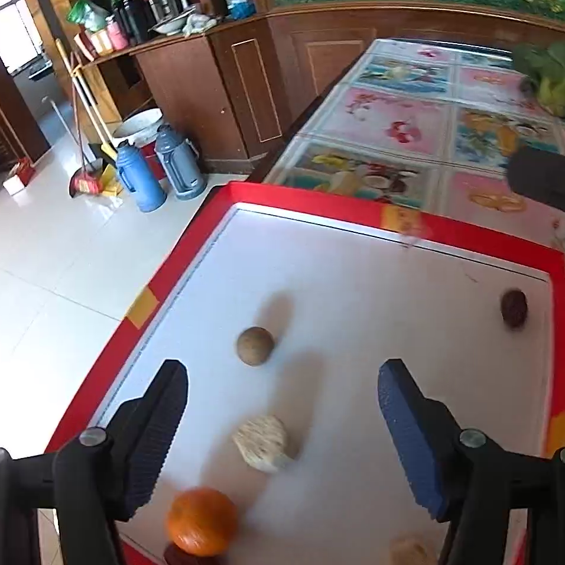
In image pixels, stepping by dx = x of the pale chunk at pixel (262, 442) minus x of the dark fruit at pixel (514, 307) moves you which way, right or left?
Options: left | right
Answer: left
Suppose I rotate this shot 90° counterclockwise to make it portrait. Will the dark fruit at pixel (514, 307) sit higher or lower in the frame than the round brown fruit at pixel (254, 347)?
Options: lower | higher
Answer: higher
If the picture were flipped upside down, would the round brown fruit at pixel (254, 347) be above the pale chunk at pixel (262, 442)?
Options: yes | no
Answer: no
